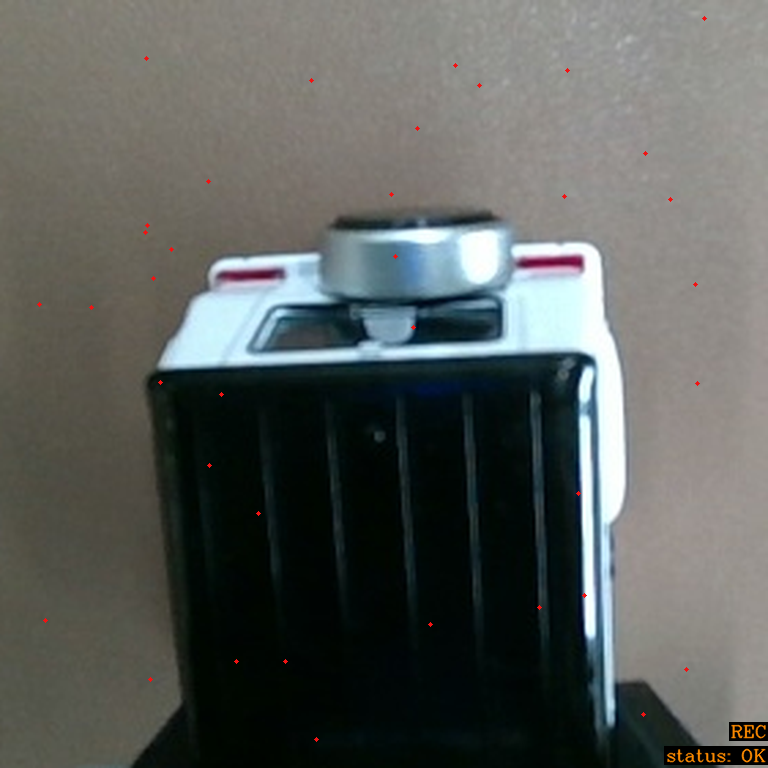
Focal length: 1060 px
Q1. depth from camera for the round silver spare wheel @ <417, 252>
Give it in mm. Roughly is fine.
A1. 112

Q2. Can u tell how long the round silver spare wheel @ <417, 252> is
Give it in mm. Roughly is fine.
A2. 21

